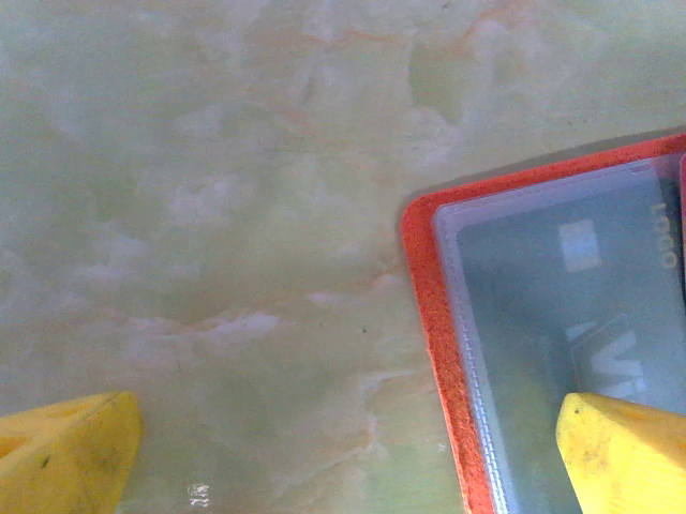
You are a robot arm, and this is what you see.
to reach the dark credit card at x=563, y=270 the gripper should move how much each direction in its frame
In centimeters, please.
5.1 to the right, then 2.1 up, then 1.7 forward
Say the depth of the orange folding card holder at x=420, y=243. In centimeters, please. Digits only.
10.0
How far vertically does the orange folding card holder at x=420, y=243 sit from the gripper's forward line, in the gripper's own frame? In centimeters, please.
2.7 up
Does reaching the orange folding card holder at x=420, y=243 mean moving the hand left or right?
right
